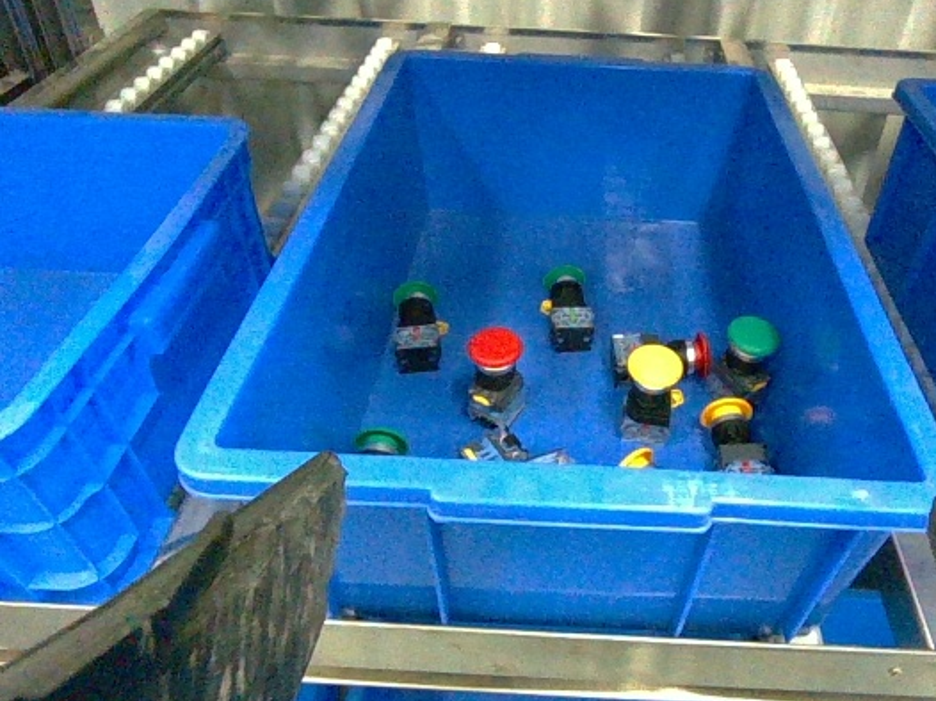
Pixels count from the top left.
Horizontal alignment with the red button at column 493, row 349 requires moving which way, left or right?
Left
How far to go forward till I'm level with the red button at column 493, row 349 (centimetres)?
36.6 centimetres
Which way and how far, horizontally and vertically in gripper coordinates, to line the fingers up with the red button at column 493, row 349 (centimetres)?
Left 6.3 centimetres; down 20.3 centimetres
